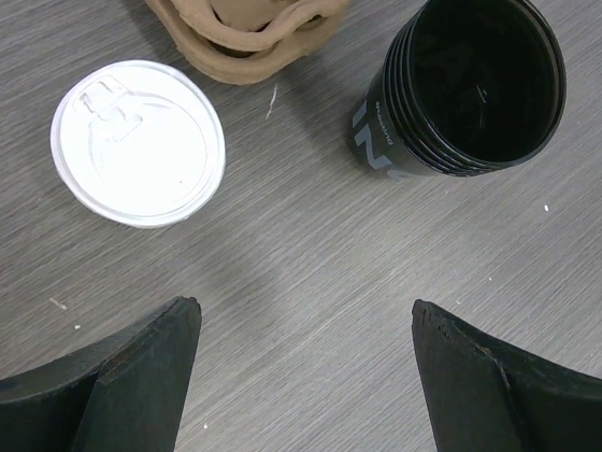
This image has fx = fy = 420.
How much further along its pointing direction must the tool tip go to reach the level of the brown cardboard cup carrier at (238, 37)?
13cm

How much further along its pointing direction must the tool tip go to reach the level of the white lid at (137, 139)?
11cm

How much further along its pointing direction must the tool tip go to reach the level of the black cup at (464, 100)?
15cm

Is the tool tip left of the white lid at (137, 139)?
nope

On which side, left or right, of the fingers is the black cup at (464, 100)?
right

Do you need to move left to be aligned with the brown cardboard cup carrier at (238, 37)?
yep

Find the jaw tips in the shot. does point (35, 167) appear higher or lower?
higher

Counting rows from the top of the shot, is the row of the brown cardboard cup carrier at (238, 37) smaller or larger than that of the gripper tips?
smaller

